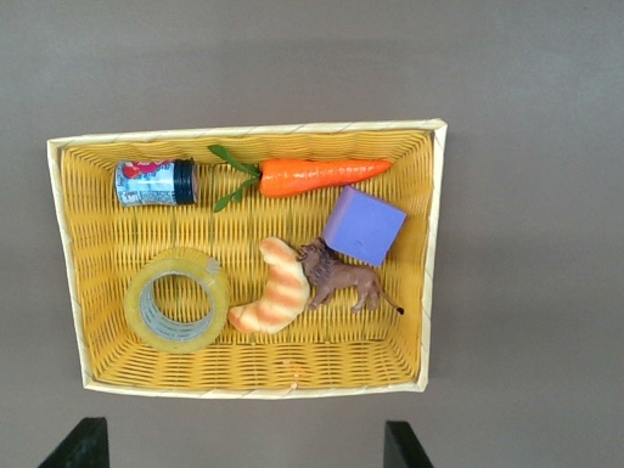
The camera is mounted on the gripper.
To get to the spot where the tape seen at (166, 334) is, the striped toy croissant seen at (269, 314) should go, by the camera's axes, 11.7 centimetres left, 2.3 centimetres down and 0.4 centimetres back.
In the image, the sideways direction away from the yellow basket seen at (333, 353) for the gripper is left.
